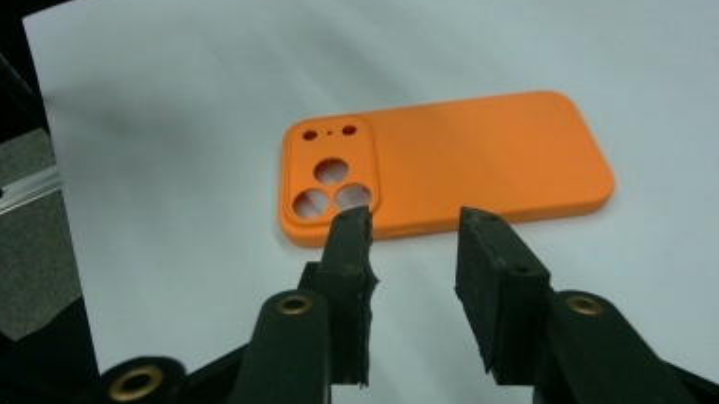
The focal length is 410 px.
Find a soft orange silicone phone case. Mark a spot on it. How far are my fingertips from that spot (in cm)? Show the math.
Where the fingertips would meet: at (411, 246), depth ≈ 11.2 cm
Soft orange silicone phone case: at (497, 155), depth ≈ 19.3 cm
Forward = object depth − fingertip depth = 19.3 − 11.2 = 8.1 cm
Right of the fingertips ≈ 4.8 cm
Down from the fingertips ≈ -3.7 cm
Distance = √(forward² + right² + down²) = √(8.1² + 4.8² + (-3.7)²) = 10.1 cm
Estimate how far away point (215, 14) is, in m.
0.30
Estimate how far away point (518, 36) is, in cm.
26.0
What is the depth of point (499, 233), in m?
0.09
